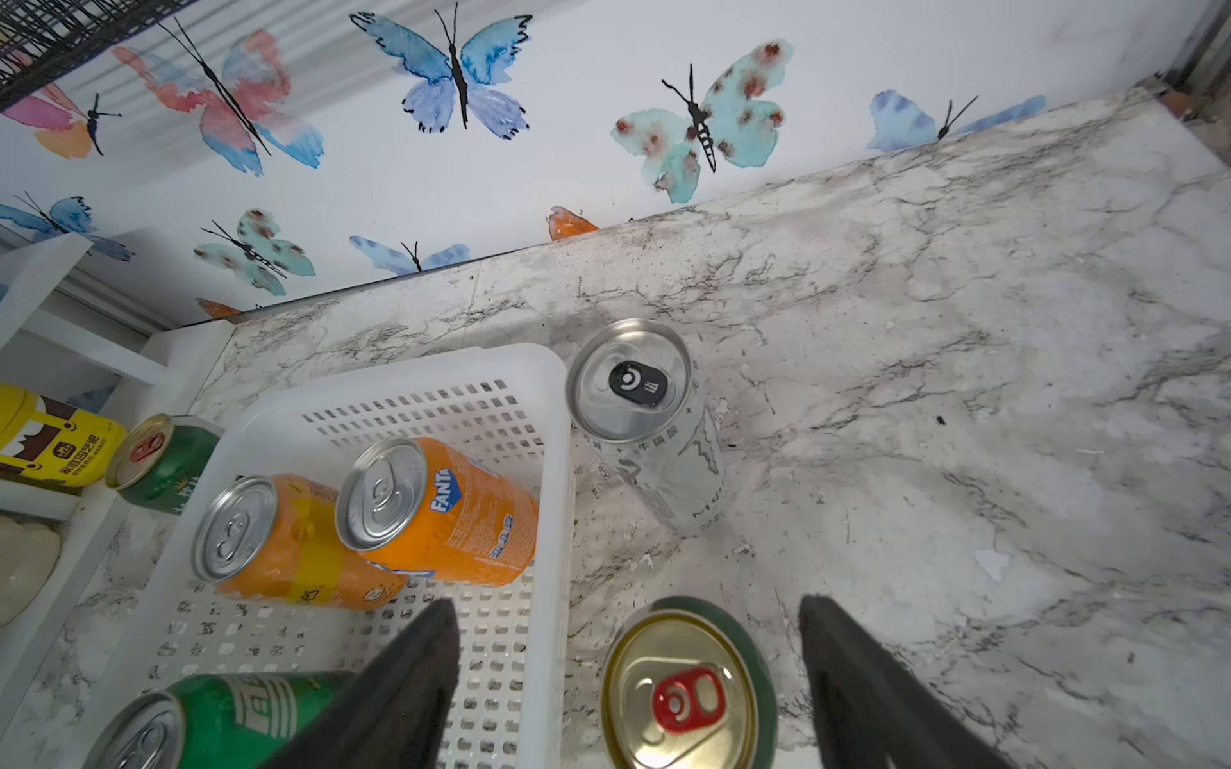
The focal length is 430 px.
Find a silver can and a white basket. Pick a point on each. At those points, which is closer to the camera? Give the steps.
Silver can: pixel (643, 418), depth ~ 16.6 cm
White basket: pixel (481, 398), depth ~ 27.8 cm
Depths: 16.6 < 27.8
Closer to the camera: silver can
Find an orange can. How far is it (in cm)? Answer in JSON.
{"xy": [433, 516], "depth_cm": 21.0}
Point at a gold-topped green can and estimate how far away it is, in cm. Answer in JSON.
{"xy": [160, 460], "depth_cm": 29.6}
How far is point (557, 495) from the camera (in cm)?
20.3
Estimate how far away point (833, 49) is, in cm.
32.8
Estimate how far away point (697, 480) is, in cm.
20.6
